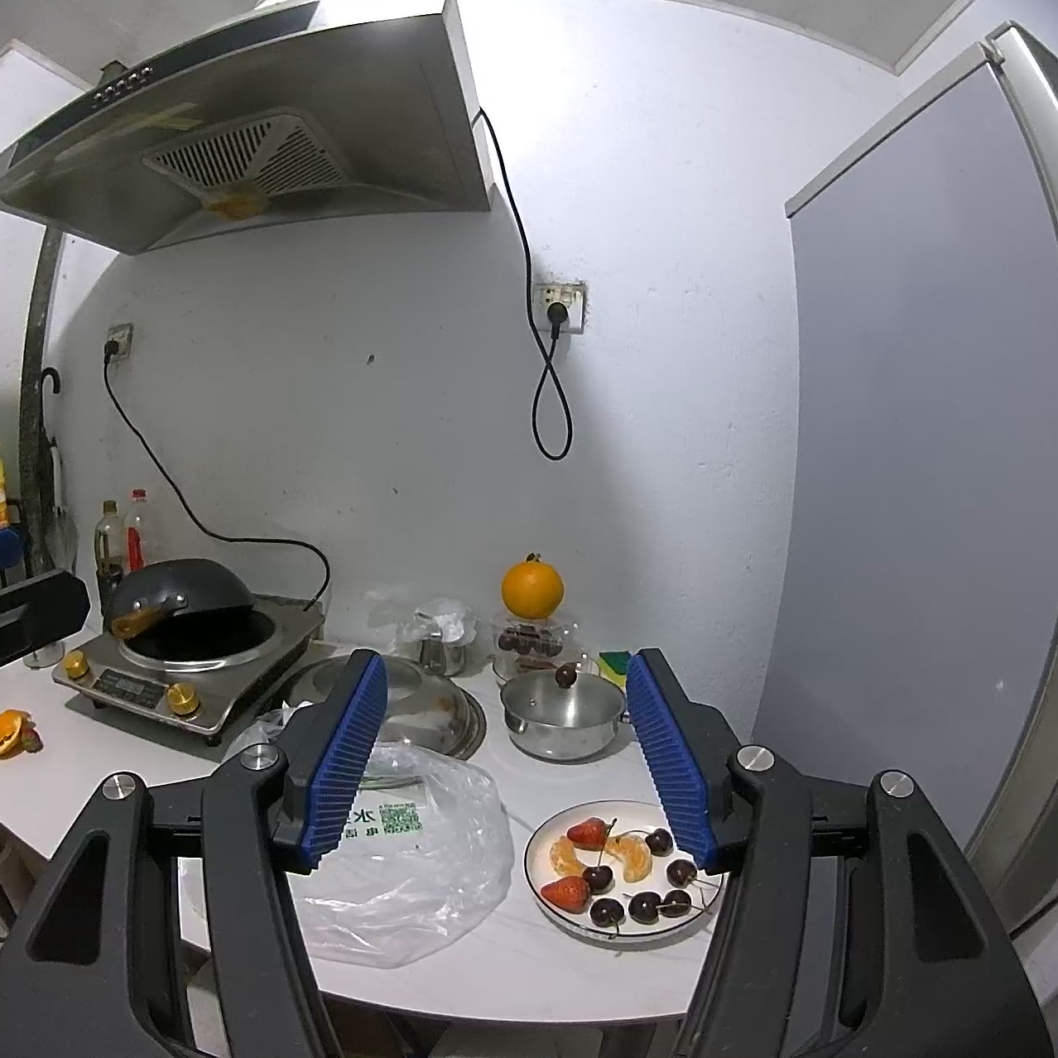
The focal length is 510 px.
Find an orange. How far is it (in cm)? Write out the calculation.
Position in the image: (534, 589)
Edges: (510, 612), (553, 568)
Apparent size = √((553 − 510)² + (612 − 568)²) = 62 px
Actual size ≈ 9.1 cm
Depth = focal length × actual size / apparent size = 510 × 9.1 / 62 = 74.9 cm
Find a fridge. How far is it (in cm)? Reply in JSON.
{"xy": [925, 630], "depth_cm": 35.6}
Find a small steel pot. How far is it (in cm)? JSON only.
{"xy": [579, 712], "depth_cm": 65.9}
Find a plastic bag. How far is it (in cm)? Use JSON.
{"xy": [419, 869], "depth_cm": 39.3}
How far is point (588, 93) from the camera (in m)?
0.76
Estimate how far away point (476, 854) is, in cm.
38.4
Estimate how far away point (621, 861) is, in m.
0.40
